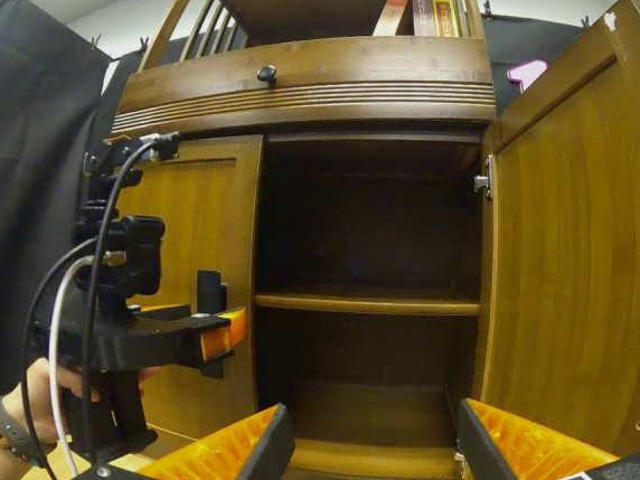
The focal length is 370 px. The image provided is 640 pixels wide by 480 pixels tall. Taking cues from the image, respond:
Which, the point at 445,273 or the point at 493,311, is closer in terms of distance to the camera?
the point at 493,311

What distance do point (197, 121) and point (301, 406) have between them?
2.168 feet

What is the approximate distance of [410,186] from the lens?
0.795 metres

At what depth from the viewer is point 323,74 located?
0.443 meters

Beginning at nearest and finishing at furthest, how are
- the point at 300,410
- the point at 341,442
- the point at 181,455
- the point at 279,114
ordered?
the point at 181,455 → the point at 279,114 → the point at 341,442 → the point at 300,410

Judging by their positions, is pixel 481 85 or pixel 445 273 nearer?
pixel 481 85

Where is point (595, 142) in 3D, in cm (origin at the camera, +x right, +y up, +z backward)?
(17.3, 7.2, -17.1)

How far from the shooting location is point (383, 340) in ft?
2.659

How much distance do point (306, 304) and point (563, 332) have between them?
313 millimetres

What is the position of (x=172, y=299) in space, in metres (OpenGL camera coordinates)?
(-0.216, -0.096, -0.485)

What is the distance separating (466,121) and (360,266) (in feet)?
1.636

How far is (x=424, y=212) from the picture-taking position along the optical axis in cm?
78.6

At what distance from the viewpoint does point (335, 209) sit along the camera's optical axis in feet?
2.751

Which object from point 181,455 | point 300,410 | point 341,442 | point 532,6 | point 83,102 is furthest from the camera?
point 83,102

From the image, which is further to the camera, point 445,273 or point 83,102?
point 83,102

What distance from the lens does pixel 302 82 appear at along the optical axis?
0.448 metres

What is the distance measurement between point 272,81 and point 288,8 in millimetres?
615

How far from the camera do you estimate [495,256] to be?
36.4cm

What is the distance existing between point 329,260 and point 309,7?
796mm

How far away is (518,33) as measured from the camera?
91.9 centimetres

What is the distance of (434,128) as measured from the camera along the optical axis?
0.408m

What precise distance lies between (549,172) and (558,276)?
95 mm

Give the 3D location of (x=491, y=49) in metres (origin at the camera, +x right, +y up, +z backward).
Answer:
(0.551, 0.728, -0.937)
